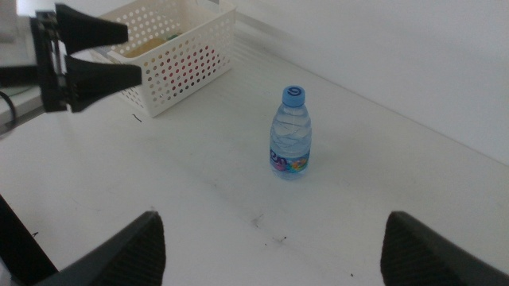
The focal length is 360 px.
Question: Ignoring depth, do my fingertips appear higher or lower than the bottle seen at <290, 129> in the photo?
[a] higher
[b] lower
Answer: b

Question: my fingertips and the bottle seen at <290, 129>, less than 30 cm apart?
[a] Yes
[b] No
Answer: b

